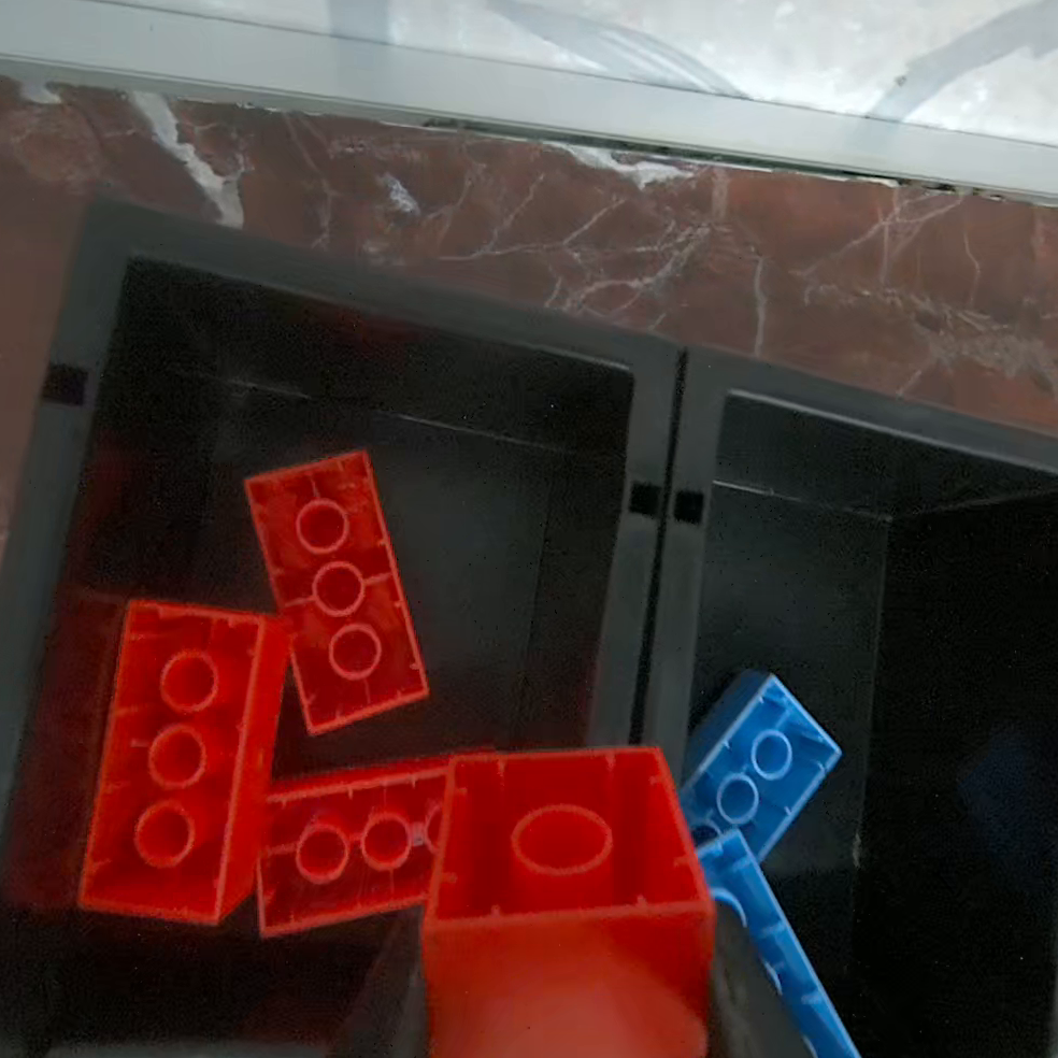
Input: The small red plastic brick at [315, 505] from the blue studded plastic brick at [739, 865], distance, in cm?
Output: 14.2 centimeters
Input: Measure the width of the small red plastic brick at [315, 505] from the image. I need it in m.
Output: The small red plastic brick at [315, 505]: about 0.031 meters.
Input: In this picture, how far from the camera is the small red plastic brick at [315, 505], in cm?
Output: About 19.0 centimeters from the camera.
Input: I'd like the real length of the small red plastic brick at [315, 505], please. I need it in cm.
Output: 6.4 centimeters end to end.
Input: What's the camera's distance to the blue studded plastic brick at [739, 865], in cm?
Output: I'd estimate 19.0 centimeters.
